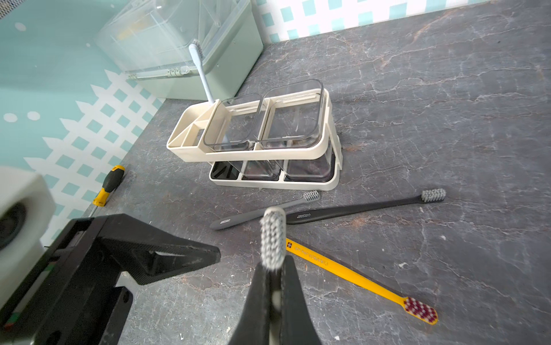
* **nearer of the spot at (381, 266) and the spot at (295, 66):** spot at (381, 266)
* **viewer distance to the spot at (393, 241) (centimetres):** 21
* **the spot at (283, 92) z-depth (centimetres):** 24
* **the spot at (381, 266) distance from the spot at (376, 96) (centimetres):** 23
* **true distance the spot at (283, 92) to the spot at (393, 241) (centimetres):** 20
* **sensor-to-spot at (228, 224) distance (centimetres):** 31
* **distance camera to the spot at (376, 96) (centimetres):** 31
